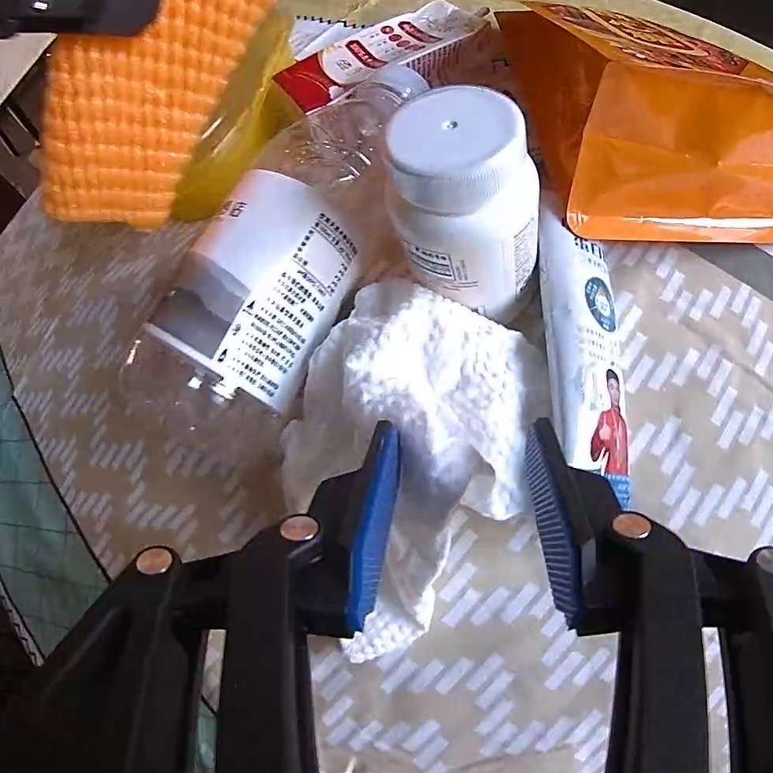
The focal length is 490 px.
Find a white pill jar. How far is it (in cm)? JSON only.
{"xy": [461, 195], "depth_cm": 12.1}
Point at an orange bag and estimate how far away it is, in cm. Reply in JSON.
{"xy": [665, 132], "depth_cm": 14.5}
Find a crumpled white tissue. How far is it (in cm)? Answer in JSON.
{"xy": [429, 384], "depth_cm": 14.0}
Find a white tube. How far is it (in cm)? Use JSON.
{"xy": [587, 336], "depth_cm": 15.0}
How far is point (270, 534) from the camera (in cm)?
7.7
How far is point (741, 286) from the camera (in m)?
0.173
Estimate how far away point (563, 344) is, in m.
0.149
